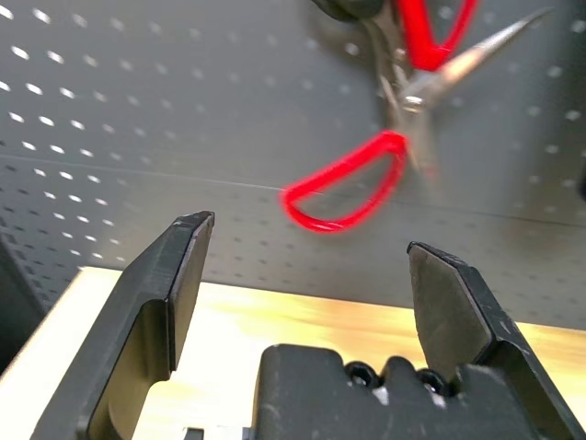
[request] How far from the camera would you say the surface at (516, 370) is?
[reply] 0.079 m
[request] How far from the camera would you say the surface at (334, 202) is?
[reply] 0.286 m
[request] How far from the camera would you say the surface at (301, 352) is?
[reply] 0.070 m
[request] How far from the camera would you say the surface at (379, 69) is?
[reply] 0.209 m
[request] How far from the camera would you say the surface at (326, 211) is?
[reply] 0.292 m
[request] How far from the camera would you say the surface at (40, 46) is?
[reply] 0.232 m
